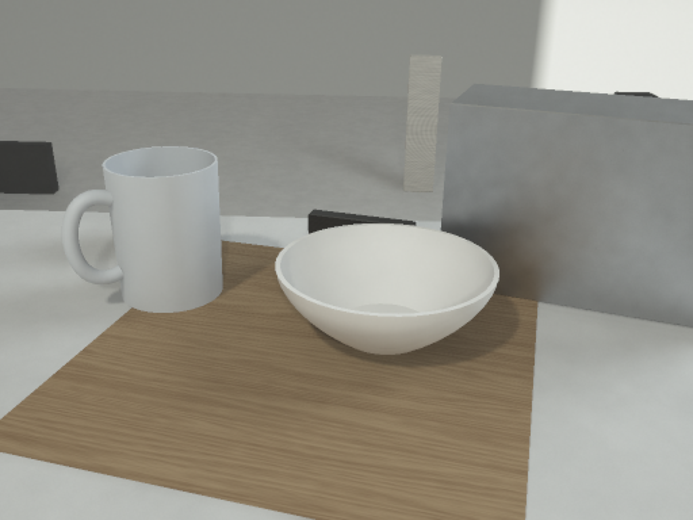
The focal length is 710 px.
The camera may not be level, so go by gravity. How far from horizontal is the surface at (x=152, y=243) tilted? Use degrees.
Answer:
89
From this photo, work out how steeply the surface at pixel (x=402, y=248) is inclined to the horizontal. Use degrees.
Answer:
59
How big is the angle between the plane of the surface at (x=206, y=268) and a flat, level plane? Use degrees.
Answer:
89
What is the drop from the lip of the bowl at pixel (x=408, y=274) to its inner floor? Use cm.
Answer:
4.4
